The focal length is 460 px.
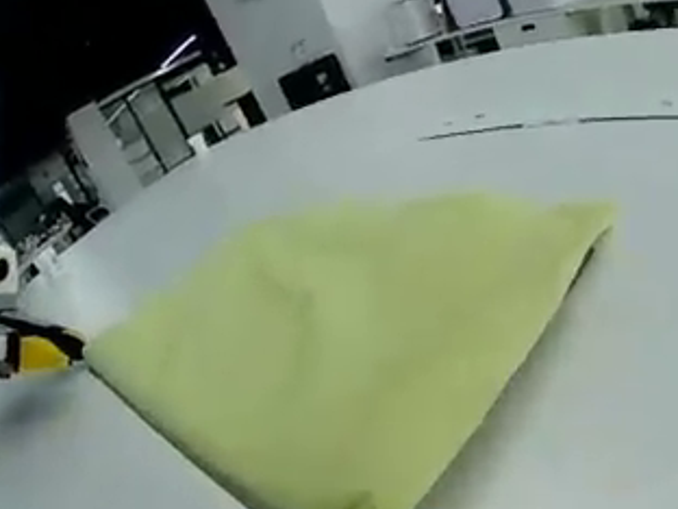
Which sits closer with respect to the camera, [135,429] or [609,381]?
[609,381]

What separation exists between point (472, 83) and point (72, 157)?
5998mm

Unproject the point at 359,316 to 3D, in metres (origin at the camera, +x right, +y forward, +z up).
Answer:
(0.009, 0.208, -0.028)

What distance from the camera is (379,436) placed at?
0.144 m

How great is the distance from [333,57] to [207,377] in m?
2.661

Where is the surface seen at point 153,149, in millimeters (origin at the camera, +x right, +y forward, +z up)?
(-2460, 5663, 1457)

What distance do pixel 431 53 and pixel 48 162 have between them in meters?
4.959

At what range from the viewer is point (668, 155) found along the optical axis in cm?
24.2

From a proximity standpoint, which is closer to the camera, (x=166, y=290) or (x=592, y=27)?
(x=166, y=290)

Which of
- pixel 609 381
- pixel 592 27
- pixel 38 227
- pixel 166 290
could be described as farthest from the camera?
pixel 38 227

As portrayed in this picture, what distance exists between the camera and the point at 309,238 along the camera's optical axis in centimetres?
33.5

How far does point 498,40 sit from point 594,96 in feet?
6.366

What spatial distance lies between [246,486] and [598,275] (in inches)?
6.68

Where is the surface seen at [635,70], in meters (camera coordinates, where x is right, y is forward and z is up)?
(0.344, 0.435, 0.235)

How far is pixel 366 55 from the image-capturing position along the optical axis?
8.753 ft

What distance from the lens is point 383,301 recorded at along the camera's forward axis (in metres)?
0.212

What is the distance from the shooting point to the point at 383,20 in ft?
8.979

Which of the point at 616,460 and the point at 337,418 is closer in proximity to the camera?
the point at 616,460

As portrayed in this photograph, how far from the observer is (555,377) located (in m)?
0.138

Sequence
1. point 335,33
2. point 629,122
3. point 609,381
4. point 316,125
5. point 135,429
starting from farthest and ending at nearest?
point 335,33
point 316,125
point 629,122
point 135,429
point 609,381

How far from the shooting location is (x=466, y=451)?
0.427 feet

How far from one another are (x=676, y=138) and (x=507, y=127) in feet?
0.565

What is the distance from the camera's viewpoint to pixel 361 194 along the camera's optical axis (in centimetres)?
39.7
